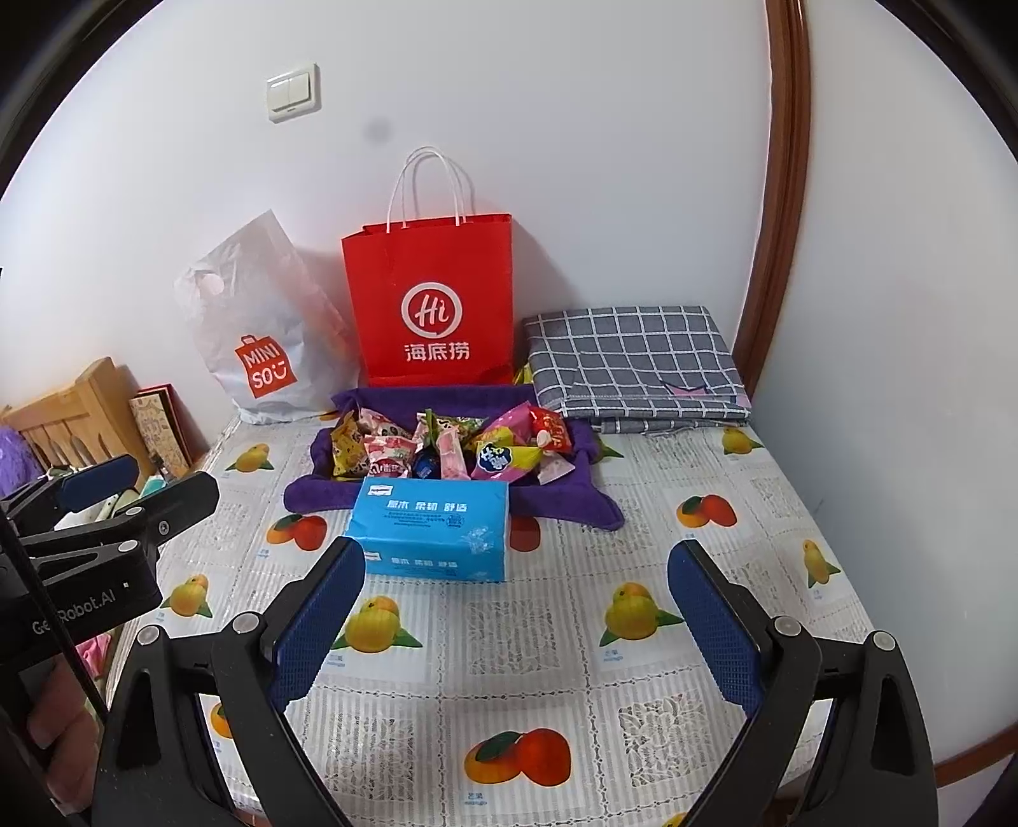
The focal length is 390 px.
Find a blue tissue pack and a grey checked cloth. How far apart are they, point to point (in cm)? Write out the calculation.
Blue tissue pack: pixel (436, 529), depth ≈ 34.0 cm
Grey checked cloth: pixel (623, 369), depth ≈ 57.5 cm
Offset in the image plane ≈ 29.7 cm
Depth offset = 57.5 - 34.0 = 23.5 cm
Straight-line distance = √(offset in the image plane² + depth offset²) = √(29.7² + 23.5²) = 37.9 cm
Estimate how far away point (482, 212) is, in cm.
52.3
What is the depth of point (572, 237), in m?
0.559
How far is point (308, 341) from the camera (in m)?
0.485
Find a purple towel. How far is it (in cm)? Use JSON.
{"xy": [571, 498], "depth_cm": 41.0}
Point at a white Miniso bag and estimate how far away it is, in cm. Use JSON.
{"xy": [266, 331], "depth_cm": 45.0}
